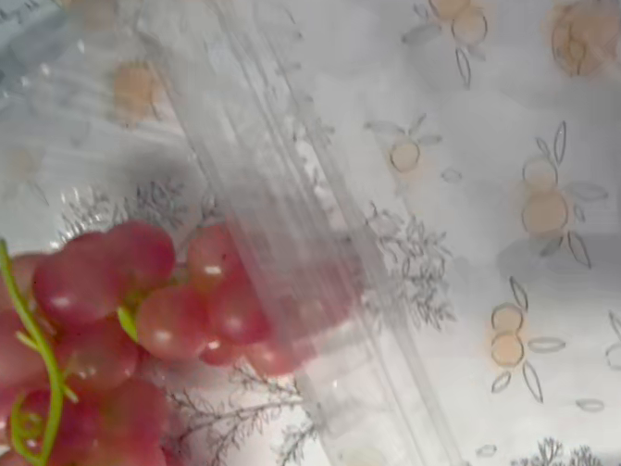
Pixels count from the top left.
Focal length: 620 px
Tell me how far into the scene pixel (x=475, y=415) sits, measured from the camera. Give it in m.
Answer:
0.17 m
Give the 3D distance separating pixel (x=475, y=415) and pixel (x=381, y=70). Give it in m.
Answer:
0.10 m
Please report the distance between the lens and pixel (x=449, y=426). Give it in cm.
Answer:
18 cm
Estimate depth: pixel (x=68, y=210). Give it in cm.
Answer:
24 cm
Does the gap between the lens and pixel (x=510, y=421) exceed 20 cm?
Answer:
no
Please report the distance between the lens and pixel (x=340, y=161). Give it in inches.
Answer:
8 in
